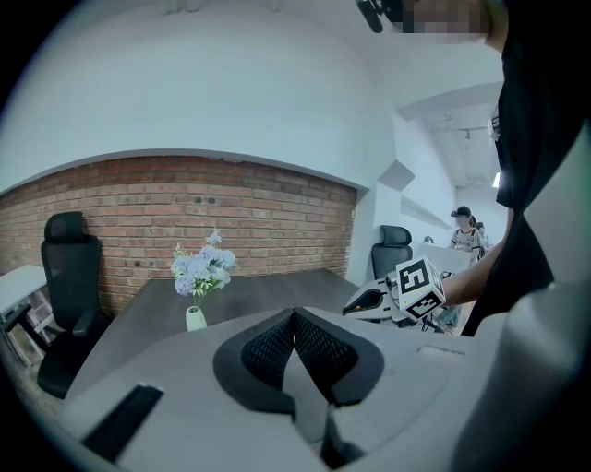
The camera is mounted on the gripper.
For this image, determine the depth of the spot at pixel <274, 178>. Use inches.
31.7
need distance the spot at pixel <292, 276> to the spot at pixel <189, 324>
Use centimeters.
66.6
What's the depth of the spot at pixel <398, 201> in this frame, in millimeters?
1089
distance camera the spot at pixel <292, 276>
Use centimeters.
89.8
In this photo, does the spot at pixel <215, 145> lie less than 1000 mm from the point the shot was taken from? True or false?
True
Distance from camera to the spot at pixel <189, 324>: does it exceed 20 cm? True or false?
True
